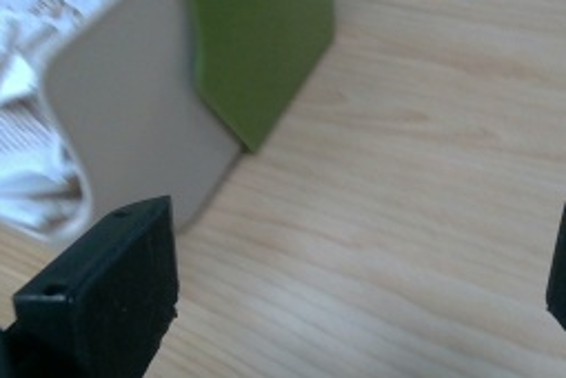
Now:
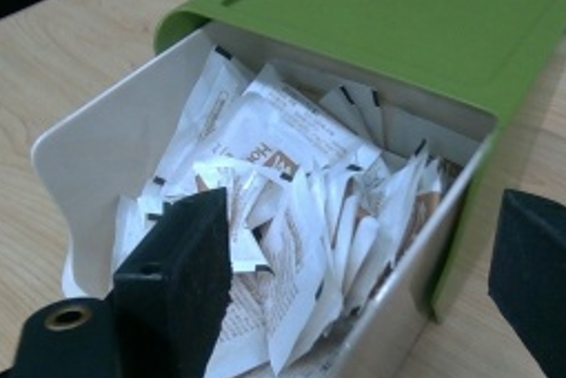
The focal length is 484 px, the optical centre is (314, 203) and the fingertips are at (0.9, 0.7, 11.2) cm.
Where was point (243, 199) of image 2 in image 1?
[23, 41]
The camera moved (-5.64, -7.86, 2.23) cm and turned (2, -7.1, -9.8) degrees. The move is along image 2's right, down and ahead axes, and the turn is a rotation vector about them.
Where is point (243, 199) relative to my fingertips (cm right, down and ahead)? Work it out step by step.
Match in image 1: (23, 41)
Lens distortion: small
Corrected for the turn = (23, 41) rotated by (-2, 7.1, 9.8) degrees = (129, 30)
Disparity in y = 30 − 199 = -169 px
Pixels from centre = 30 − 203 = -173 px
Depth = (focal length × move down − pixels from centre × move ahead) / disparity = (484 × (-7.86) − (-173) × 2.23) / (-169) = (-3804.24 − (-385.79)) / (-169) = -3418.45 / (-169) = 20.2 cm
Right of the camera = (x − centre x) × depth / focal length = (243 − 314) × 20.2 / 484 = -3.0 cm
Down from the camera = (y − centre y) × depth / focal length = (199 − 203) × 20.2 / 484 = -0.2 cm
From the fingertips = (right, down, depth) − fingertips = (-3.0, -0.2, 20.2) − (0.9, 0.7, 11.2) = (-3.9, -0.9, 9.0) cm
Between the fingers? no
